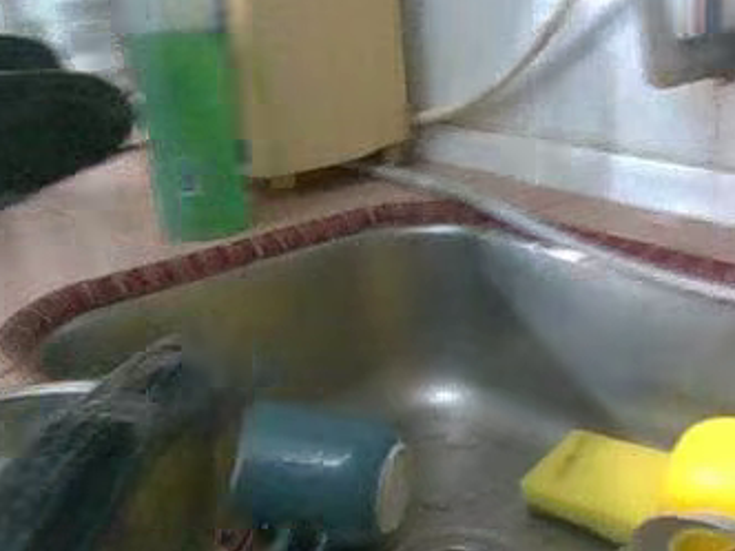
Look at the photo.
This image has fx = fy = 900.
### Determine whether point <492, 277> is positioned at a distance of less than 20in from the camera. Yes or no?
no

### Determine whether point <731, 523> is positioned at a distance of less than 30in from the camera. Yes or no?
yes

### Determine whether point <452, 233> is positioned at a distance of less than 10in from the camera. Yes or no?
no

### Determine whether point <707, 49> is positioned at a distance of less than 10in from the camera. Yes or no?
no

